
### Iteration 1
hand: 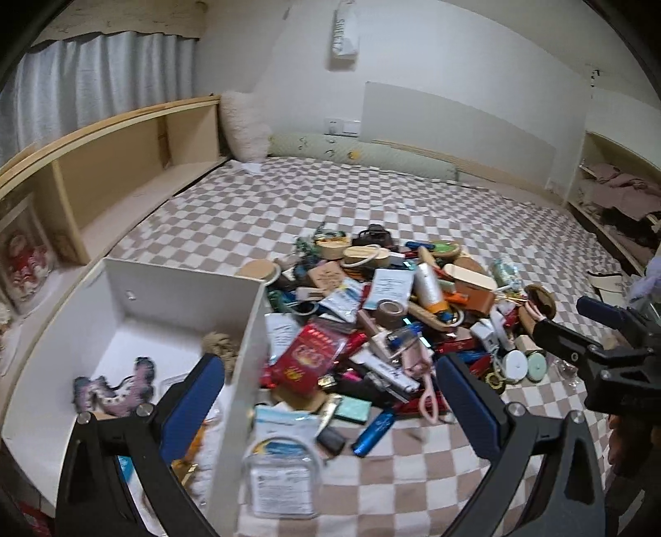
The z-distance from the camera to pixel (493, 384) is 0.294 m.
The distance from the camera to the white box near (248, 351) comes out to 0.214 m.

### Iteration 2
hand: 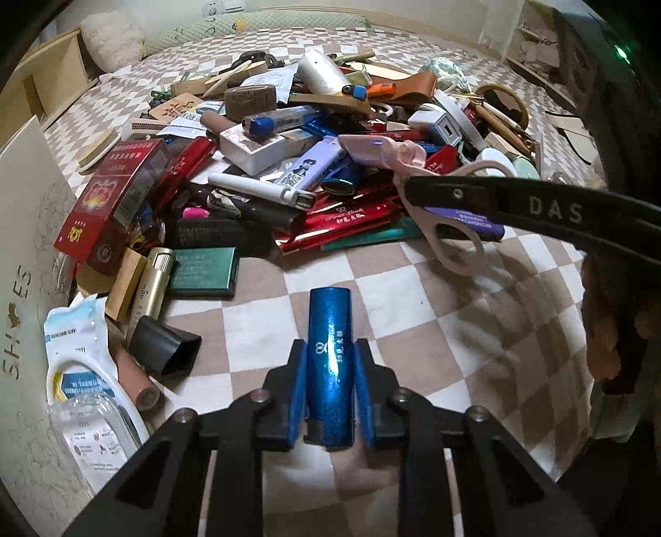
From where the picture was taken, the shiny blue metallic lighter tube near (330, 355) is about 0.113 m away.
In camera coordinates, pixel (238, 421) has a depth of 0.065 m.
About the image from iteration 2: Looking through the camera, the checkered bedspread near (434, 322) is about 0.134 m away.
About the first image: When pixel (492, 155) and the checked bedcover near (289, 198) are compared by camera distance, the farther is pixel (492, 155).

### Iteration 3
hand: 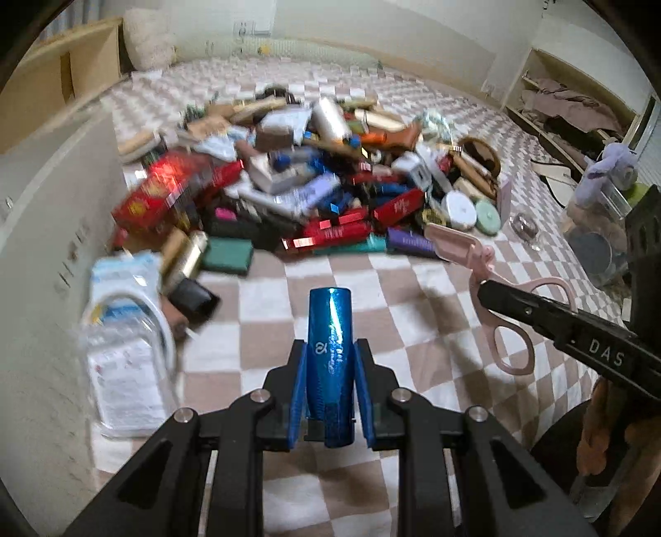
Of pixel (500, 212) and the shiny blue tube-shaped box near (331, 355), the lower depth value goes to the shiny blue tube-shaped box near (331, 355).
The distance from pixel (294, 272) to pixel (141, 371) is 0.142 m.
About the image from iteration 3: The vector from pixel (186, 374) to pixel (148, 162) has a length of 0.294 m.

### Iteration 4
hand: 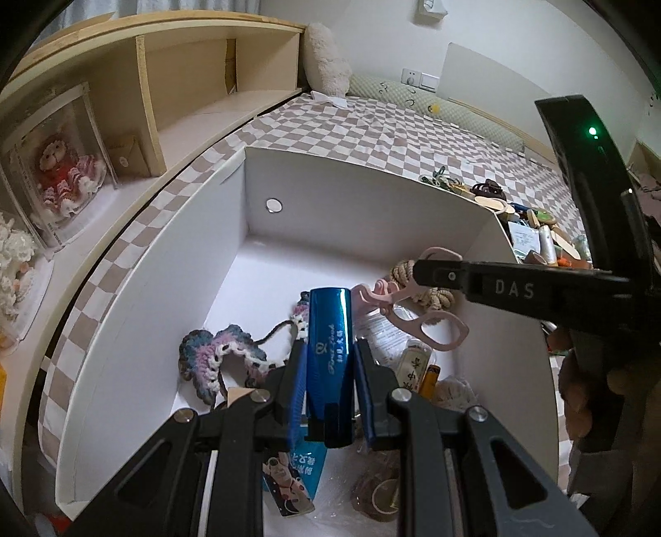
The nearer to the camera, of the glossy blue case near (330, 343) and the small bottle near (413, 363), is the glossy blue case.
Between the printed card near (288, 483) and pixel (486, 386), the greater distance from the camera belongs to pixel (486, 386).
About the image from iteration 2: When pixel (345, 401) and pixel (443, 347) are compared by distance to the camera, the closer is pixel (345, 401).
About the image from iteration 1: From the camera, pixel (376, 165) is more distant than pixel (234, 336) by 0.708 m.
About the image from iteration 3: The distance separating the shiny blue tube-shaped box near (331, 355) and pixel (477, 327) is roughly 0.167 m.
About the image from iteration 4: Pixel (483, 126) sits 0.817 m from the camera.
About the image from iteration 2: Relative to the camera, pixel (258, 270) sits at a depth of 0.148 m.
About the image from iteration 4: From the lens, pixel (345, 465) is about 0.160 m away.
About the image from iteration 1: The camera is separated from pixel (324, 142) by 1.024 m.
